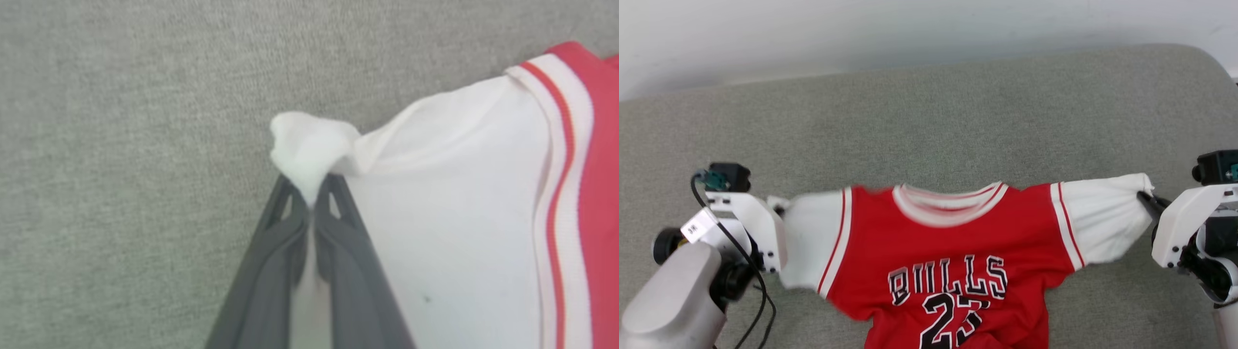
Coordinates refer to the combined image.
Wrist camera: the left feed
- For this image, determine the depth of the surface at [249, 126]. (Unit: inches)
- About 5.6 in from the camera.
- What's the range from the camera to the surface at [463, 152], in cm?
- Roughly 13.7 cm from the viewpoint.
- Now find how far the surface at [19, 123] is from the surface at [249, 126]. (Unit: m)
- Roughly 0.086 m in a straight line.
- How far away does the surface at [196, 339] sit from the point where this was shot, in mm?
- Around 134 mm.
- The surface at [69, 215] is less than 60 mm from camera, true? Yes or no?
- No
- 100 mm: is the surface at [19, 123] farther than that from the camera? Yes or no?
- Yes
